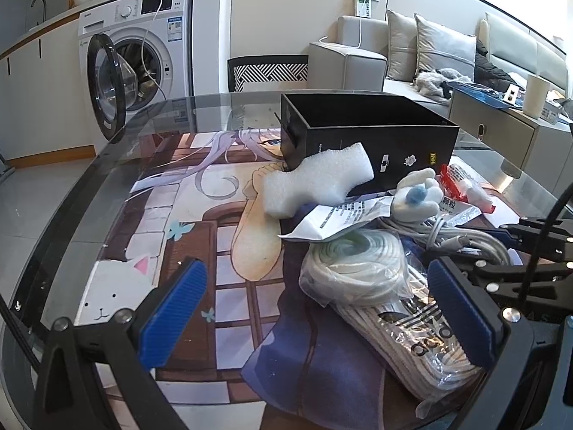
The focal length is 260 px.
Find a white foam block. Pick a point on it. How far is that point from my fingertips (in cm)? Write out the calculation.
Where the fingertips would meet: pixel (317, 250), depth ≈ 13.1 cm
White foam block: pixel (325, 176), depth ≈ 20.3 cm
Ahead = object depth - fingertip depth = 20.3 - 13.1 = 7.2 cm
Right of the fingertips ≈ 0.6 cm
Down from the fingertips ≈ -3.9 cm
Total distance = √(ahead² + right² + down²) = √(7.2² + 0.6² + (-3.9)²) = 8.2 cm
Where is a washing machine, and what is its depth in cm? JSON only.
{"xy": [149, 25], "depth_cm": 82.6}
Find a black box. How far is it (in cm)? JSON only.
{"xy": [401, 135], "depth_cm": 22.9}
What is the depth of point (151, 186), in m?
0.25
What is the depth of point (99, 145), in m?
1.03
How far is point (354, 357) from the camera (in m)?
0.13
